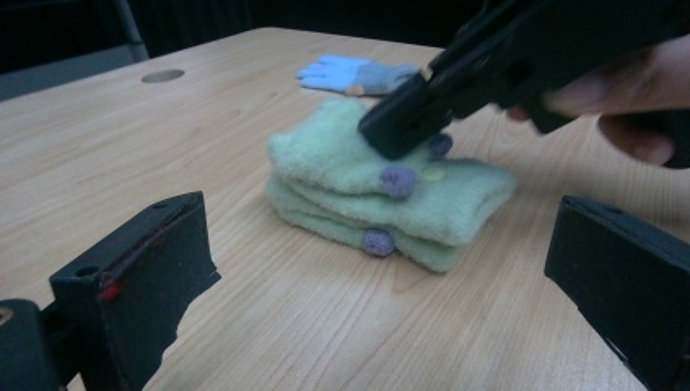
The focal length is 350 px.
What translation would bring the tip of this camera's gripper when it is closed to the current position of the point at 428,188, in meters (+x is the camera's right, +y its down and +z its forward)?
(0.029, -0.011, 0.051)

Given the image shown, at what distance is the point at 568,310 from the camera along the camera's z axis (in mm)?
147

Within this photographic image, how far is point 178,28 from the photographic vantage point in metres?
2.000

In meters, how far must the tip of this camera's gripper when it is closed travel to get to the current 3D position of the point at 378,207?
0.052

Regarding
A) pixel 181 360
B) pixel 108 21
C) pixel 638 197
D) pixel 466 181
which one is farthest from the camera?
pixel 108 21

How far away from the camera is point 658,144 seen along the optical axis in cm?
14.9

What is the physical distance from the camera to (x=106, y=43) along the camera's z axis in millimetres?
1459

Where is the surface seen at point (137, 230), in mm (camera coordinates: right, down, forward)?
(-42, 7, 71)

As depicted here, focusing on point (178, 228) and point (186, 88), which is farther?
point (186, 88)

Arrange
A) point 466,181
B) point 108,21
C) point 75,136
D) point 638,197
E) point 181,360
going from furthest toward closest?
point 108,21
point 75,136
point 638,197
point 466,181
point 181,360

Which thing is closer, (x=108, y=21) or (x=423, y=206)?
(x=423, y=206)

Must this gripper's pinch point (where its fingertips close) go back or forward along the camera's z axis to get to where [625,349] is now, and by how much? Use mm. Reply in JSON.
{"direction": "back", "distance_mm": 42}

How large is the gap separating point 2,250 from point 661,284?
277 millimetres

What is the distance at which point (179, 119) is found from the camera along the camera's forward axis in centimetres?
31.9

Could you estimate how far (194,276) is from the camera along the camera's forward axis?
84mm

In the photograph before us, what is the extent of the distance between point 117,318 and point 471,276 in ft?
0.470

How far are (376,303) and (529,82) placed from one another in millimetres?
105

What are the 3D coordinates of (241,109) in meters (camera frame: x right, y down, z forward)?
(-0.097, -0.080, 0.330)

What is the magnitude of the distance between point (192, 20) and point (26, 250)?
2.244 m

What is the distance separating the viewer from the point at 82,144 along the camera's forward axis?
11.45 inches

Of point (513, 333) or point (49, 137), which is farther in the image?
point (49, 137)

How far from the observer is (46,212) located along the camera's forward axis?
217 millimetres

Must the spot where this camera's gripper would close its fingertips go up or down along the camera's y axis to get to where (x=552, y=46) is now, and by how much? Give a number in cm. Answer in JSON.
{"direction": "up", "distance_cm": 5.6}

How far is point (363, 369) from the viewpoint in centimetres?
13.1

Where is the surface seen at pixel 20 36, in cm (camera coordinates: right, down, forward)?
(-116.2, -57.0, 126.0)

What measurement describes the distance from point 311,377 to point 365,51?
0.426 m

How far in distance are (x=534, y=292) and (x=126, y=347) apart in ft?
0.507
